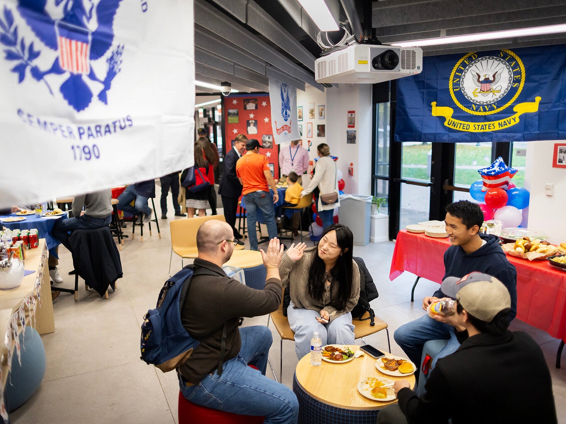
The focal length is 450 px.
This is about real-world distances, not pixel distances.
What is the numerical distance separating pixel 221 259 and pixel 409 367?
1256mm

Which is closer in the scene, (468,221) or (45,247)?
(468,221)

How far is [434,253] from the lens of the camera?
14.7 feet

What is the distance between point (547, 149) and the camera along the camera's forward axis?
4598 millimetres

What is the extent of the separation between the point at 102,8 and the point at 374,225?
6.75 m

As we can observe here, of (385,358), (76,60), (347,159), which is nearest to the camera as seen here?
(76,60)

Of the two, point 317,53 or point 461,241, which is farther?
point 317,53

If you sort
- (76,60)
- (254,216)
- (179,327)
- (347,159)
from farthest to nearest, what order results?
(347,159)
(254,216)
(179,327)
(76,60)

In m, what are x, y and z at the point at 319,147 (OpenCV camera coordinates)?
(0.57, -1.01, 6.97)

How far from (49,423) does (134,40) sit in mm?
2819

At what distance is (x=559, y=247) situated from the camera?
3881 mm

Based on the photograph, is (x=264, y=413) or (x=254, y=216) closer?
(x=264, y=413)

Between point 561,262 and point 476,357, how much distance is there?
6.81 ft

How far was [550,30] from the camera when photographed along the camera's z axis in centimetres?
366

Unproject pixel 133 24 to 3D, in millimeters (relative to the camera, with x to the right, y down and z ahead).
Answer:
(-385, -484, 1136)

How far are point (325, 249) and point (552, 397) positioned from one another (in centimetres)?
158

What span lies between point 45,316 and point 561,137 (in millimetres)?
5281

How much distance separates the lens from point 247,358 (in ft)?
8.85

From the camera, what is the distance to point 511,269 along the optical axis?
3026 millimetres

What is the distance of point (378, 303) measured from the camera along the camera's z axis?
16.2 ft

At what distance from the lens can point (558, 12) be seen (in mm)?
3569

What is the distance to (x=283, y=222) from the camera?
26.3 feet

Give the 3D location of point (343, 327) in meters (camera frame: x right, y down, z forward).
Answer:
(0.41, 0.80, 3.08)
